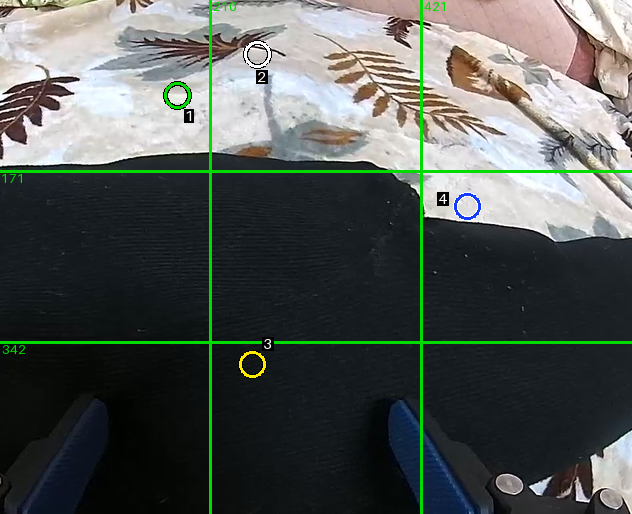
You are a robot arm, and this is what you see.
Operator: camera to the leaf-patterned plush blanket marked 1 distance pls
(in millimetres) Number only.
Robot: 223
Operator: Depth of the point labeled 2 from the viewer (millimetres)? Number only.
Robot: 269
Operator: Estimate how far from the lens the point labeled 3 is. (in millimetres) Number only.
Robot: 110
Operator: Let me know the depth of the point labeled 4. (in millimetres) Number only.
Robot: 218
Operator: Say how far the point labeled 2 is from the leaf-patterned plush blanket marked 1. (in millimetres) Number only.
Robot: 79
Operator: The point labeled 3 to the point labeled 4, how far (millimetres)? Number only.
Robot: 161
